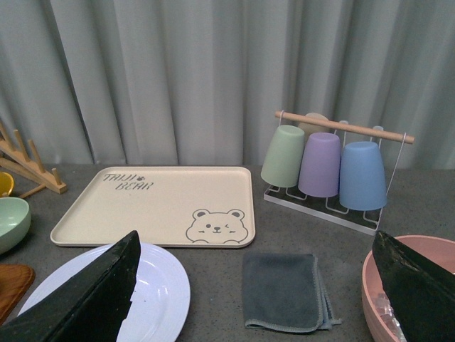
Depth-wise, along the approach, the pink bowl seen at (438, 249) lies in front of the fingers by 203 millimeters.
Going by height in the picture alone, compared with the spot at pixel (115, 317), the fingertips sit higher.
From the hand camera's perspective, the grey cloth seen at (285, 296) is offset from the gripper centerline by 284 millimeters down.
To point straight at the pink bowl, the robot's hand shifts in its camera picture down.
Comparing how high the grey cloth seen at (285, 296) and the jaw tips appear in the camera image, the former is lower.
